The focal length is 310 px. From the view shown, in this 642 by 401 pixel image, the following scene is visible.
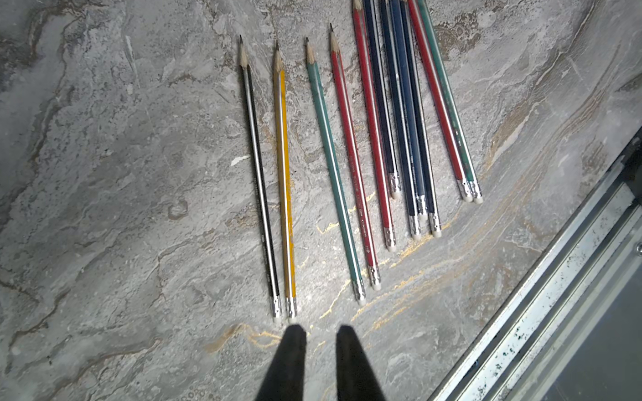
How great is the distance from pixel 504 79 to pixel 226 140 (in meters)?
0.226

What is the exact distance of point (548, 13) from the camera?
0.797ft

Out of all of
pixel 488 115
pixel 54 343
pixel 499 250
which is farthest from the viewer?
pixel 499 250

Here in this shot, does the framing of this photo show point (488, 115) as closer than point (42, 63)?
No

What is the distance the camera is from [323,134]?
0.217 meters

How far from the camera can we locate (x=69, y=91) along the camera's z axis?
0.184m

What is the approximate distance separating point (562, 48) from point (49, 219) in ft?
1.323

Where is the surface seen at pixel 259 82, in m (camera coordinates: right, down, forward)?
(-0.042, -0.077, 0.206)

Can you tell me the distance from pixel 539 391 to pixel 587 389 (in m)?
0.056

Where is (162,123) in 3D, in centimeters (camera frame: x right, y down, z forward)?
(-10.3, -4.8, 19.7)

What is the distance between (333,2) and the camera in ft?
0.680

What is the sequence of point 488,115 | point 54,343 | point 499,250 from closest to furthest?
1. point 54,343
2. point 488,115
3. point 499,250

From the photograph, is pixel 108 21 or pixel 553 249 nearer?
pixel 108 21

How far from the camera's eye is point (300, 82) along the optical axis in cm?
21.2

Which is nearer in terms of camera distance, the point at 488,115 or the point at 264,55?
the point at 264,55

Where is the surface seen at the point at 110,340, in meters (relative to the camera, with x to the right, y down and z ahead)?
(-0.140, 0.086, 0.212)

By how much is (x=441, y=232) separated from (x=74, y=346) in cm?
26.9

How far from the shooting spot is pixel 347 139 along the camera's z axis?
22.1cm

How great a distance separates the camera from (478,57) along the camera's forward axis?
0.236 meters

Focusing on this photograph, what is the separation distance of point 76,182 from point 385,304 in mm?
229

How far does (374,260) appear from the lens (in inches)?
9.31

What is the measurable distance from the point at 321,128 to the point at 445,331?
7.49 inches

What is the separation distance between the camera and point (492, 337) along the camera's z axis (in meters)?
0.276
